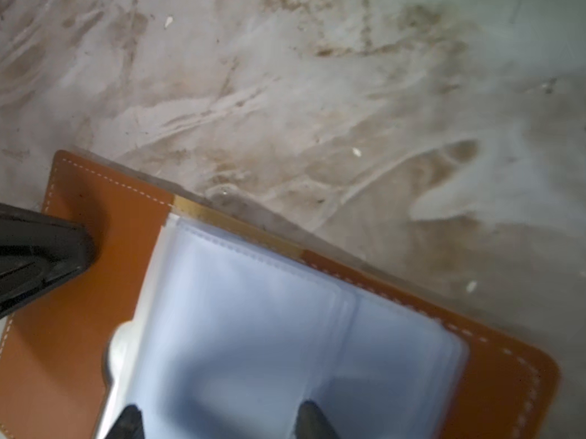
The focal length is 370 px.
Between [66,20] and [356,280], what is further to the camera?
[66,20]

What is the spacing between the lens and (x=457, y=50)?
0.327 ft

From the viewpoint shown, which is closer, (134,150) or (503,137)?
(503,137)

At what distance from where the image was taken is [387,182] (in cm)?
10.3

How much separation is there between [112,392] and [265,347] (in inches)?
2.32

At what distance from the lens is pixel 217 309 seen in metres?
0.105

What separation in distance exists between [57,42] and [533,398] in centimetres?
18.2

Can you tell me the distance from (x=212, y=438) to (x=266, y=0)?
0.120 meters

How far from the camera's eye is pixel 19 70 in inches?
5.50

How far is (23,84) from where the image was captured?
13.9 cm

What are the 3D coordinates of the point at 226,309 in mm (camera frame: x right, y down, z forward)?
(-19, 24, 104)

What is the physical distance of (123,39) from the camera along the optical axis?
126 millimetres

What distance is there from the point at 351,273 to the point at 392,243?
0.041 ft

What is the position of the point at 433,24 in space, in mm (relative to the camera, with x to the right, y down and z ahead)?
(33, -45, 101)

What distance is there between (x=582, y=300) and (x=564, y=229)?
1.4 cm

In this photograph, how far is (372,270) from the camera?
0.339ft

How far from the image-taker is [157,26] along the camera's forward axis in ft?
0.400

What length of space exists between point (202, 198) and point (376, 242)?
5.3 cm

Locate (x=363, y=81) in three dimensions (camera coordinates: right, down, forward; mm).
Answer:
(17, -34, 105)

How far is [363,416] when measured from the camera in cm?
9.6

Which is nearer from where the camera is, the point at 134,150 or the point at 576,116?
the point at 576,116
